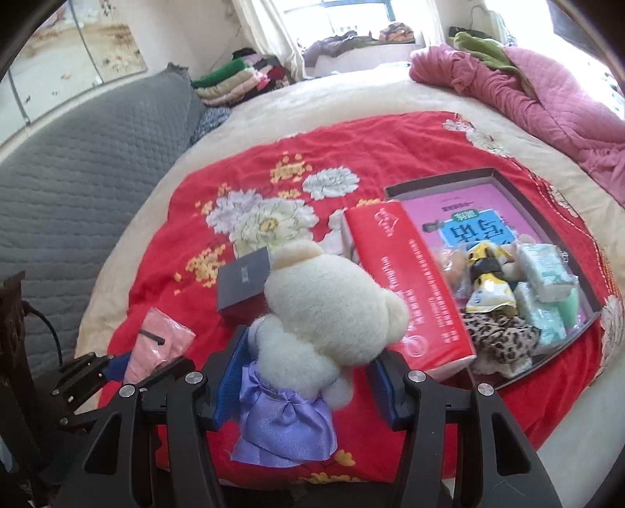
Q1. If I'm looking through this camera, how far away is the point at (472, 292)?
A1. 0.208 m

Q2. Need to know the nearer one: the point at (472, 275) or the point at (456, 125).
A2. the point at (472, 275)

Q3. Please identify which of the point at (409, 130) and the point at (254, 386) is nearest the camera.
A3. the point at (254, 386)

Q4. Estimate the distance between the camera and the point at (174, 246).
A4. 0.462 m

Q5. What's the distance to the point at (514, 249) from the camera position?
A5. 0.209 m

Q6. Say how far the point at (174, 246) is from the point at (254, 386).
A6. 0.465 m

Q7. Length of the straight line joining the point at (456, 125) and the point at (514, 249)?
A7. 0.454 m

